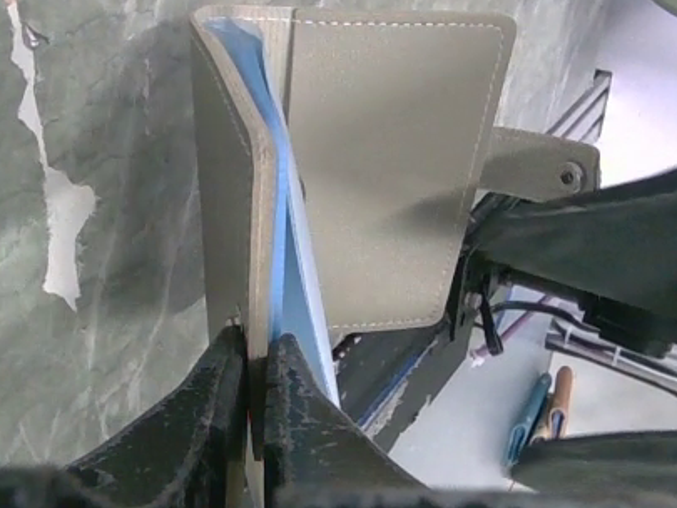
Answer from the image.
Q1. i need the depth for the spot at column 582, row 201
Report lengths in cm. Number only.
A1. 17.7

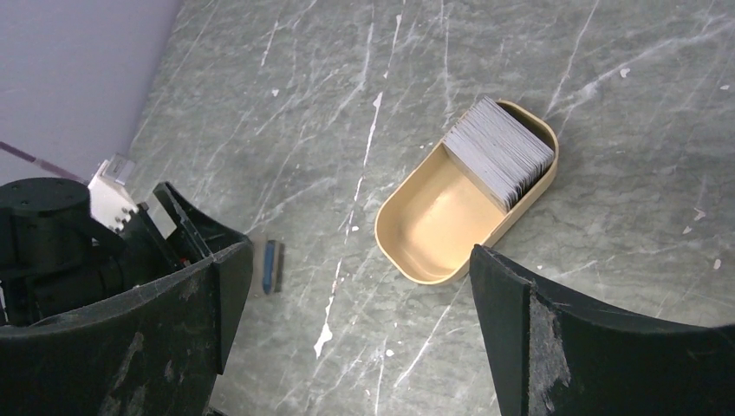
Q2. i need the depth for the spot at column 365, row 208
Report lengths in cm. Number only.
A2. 44.5

